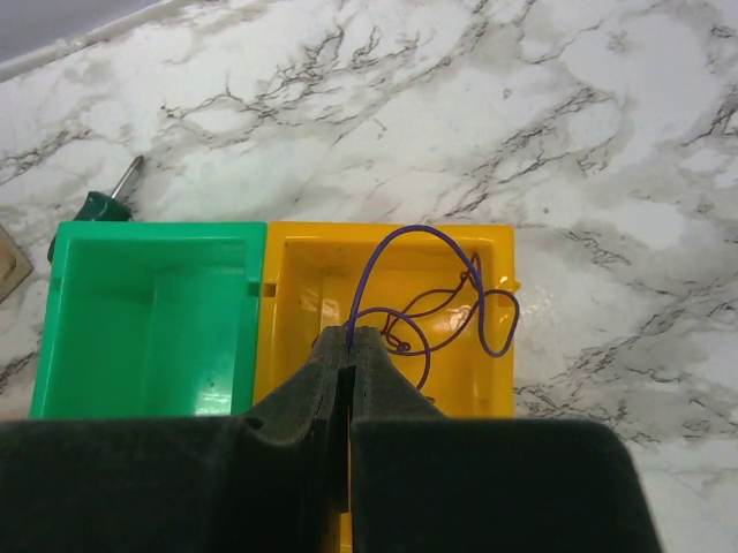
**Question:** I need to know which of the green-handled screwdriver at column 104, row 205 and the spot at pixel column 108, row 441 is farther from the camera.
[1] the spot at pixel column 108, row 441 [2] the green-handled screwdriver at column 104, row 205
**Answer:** 2

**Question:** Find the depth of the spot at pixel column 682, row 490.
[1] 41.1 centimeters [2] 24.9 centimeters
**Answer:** 2

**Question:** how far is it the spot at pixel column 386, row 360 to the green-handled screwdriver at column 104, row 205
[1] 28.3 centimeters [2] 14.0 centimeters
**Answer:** 1

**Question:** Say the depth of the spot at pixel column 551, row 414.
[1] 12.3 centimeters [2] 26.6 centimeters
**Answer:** 2

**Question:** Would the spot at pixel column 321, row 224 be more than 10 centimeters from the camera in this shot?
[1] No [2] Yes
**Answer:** 2

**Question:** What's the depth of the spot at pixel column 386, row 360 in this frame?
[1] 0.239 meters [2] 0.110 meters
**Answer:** 2

